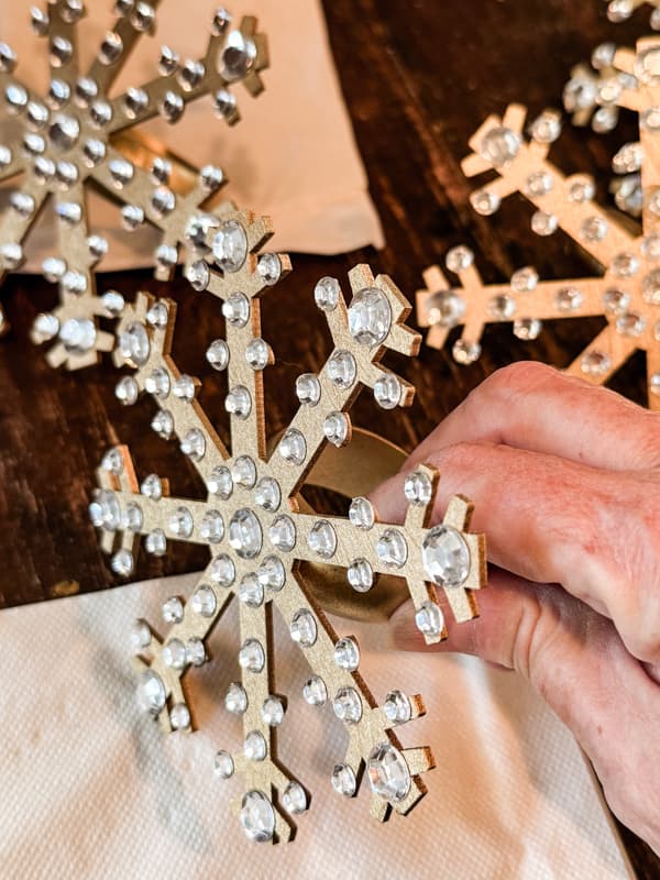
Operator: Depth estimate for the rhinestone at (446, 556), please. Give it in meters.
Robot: About 0.228 m
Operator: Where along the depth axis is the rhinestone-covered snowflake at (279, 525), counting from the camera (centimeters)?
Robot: About 25.9 cm
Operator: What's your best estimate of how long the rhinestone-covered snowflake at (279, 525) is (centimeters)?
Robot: About 11.1 cm
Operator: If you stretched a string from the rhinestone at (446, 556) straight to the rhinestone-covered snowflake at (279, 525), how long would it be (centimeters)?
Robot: About 4.0 cm
